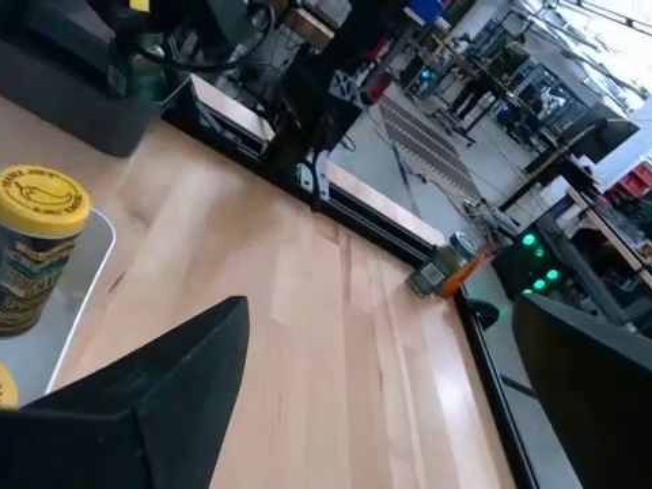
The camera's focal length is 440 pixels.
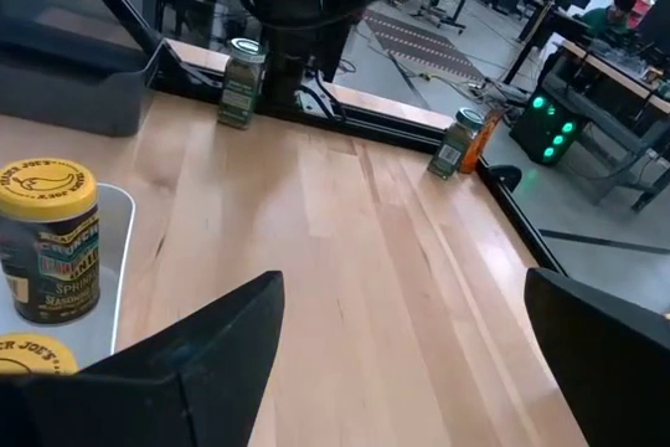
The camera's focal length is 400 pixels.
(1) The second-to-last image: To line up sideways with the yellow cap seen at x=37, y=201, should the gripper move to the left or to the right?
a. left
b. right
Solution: a
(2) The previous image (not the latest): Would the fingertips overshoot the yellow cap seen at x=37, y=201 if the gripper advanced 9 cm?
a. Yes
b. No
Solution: b
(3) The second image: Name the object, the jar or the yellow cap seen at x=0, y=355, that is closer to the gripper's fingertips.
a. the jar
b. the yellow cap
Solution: b
